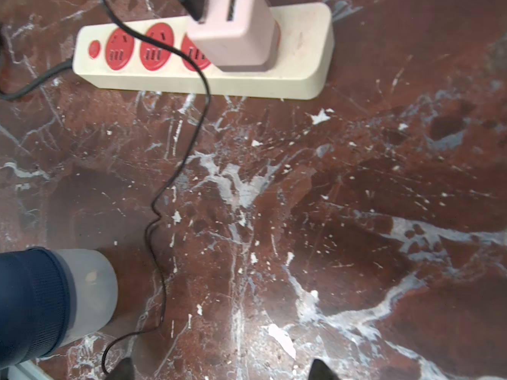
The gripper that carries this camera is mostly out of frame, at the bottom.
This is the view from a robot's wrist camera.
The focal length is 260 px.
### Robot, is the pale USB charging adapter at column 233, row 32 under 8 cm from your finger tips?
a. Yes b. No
b

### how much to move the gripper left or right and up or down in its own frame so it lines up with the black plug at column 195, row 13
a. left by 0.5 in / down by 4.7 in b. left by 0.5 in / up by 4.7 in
b

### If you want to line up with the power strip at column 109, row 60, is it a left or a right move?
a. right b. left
b

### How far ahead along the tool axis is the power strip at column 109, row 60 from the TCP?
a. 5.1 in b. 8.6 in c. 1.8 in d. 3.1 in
b

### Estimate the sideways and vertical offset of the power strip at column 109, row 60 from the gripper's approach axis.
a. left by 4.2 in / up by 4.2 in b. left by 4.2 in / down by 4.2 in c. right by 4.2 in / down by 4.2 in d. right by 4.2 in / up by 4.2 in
a

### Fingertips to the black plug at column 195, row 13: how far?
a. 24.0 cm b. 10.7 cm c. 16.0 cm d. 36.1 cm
c

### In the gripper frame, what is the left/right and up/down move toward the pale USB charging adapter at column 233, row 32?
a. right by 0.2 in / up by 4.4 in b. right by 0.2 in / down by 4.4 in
a

